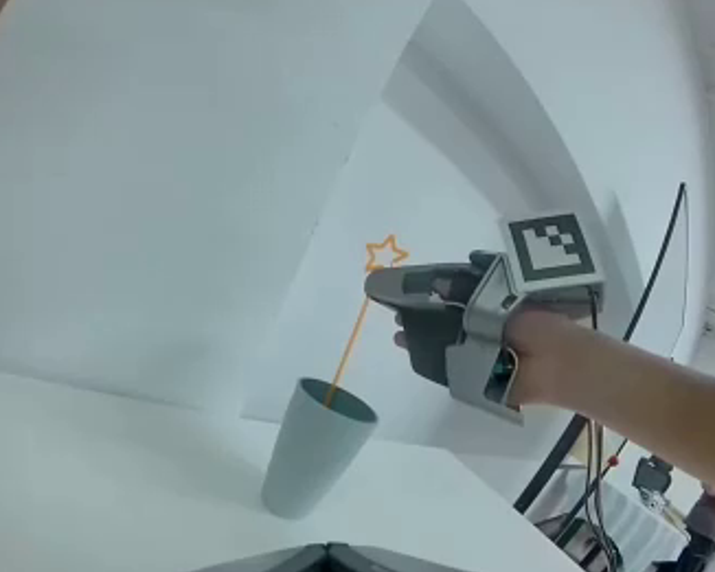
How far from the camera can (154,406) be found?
12.69 inches

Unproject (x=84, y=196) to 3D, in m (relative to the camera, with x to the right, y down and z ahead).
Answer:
(-0.258, -0.106, 0.272)

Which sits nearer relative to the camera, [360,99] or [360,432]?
[360,432]

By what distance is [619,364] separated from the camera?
0.634ft

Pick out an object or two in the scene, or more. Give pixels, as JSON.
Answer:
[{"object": "star stick", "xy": [347, 342]}]

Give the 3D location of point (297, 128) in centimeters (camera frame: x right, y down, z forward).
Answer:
(-6.2, -17.7, 36.9)

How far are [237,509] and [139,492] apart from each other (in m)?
0.088

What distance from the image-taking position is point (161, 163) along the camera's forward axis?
0.305 meters

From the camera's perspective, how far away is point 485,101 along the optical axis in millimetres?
702

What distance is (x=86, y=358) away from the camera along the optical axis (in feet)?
0.945

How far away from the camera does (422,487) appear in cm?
43.9

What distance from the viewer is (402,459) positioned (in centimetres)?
51.3

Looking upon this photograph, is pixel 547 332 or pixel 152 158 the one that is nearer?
pixel 547 332

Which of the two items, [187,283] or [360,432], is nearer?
[360,432]

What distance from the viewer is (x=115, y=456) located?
0.215 metres

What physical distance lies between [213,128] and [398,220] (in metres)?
0.424

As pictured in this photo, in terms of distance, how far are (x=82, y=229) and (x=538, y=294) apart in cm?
40.0

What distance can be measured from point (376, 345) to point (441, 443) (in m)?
0.500
